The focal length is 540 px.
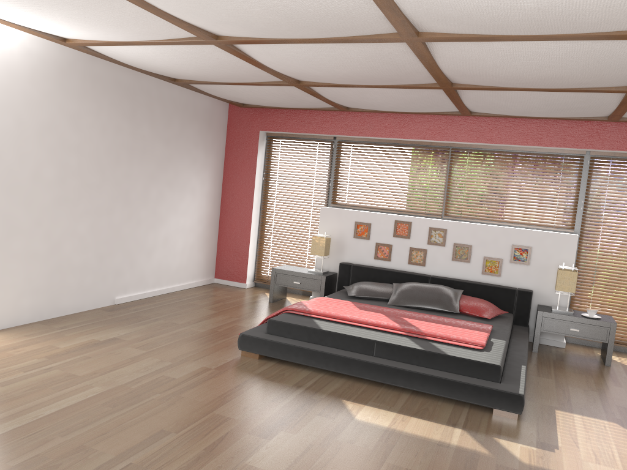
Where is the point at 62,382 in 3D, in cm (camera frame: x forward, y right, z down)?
(353, -163, 96)

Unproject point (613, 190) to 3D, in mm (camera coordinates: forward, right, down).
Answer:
(5805, 3204, -475)

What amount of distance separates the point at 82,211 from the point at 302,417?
3.10m

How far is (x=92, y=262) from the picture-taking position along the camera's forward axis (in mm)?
5355

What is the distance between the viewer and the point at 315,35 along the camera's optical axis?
133 inches

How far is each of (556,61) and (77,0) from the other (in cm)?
286

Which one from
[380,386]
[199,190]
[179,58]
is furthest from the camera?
[199,190]

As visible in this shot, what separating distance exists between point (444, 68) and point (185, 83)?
285 centimetres

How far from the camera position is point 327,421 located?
3.33 m

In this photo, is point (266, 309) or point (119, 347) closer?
point (119, 347)

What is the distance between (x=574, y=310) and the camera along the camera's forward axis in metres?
5.62

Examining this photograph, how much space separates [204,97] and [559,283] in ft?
15.1

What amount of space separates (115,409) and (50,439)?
18.1 inches

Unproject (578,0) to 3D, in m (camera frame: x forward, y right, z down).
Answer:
(2.34, 1.14, -1.01)

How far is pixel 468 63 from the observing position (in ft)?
12.0

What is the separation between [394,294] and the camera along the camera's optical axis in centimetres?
564

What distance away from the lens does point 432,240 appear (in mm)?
6219

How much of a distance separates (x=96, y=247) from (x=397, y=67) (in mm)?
3393

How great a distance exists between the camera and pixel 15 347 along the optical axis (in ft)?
13.4

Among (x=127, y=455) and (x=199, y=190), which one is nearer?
(x=127, y=455)

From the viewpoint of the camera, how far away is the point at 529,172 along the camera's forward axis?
6070 millimetres

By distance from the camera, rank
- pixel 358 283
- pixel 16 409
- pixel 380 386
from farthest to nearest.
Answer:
pixel 358 283
pixel 380 386
pixel 16 409

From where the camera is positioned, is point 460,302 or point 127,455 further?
point 460,302
